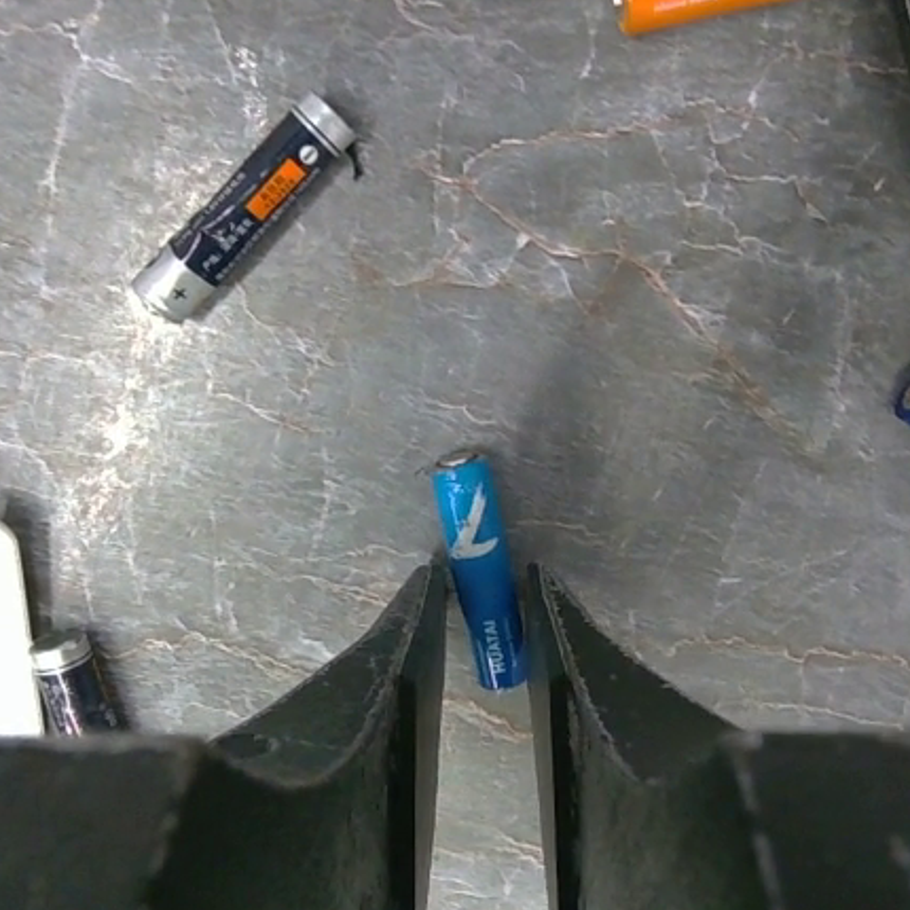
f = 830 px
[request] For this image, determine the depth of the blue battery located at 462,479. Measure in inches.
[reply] 5.5
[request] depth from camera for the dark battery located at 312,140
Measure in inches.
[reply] 4.9
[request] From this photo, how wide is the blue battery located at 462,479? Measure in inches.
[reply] 0.4
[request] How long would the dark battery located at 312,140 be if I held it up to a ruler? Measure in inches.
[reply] 1.7
